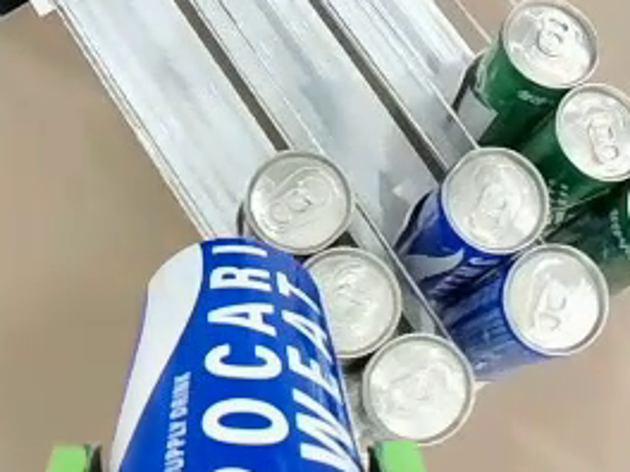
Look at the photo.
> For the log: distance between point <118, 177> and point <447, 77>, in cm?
Best guess: 22.3 centimetres.
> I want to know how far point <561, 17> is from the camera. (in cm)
42.3 centimetres, roughly.
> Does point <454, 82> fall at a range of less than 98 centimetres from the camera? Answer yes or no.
yes
